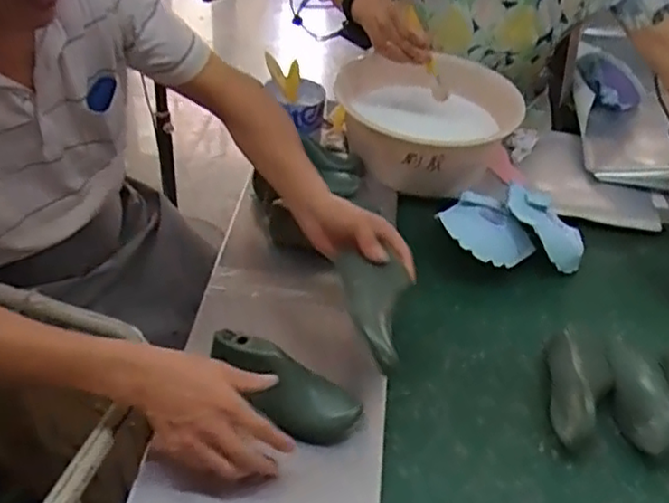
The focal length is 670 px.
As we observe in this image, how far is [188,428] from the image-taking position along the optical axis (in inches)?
24.81

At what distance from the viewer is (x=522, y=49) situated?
1.154 meters

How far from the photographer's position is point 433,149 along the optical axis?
1.010 metres

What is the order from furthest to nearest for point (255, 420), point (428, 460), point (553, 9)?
1. point (553, 9)
2. point (428, 460)
3. point (255, 420)

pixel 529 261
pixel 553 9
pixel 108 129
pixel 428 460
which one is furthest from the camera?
pixel 553 9

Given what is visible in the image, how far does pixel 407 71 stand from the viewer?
118.8 cm

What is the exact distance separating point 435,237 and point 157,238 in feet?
1.354

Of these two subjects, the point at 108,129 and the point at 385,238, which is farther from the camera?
the point at 108,129

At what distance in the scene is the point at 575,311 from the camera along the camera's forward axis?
0.980 m

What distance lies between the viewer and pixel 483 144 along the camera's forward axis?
1.044 m

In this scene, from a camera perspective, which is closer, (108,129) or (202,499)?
(202,499)

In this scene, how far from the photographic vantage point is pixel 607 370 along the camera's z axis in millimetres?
833

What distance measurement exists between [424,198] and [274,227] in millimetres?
252

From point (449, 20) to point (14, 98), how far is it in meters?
0.706

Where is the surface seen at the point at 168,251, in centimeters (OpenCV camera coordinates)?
(-25.1, 0.1, 101.6)

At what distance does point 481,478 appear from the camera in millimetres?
719

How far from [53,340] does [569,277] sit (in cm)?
72.1

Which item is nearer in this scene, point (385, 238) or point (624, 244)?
point (385, 238)

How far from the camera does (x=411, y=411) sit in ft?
2.611

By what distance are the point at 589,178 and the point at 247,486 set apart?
798 millimetres

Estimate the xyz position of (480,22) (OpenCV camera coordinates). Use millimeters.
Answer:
(246, -387, 1134)

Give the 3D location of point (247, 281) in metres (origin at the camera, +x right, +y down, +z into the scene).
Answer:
(-0.117, 0.041, 0.901)

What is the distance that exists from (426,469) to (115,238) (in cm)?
53.8
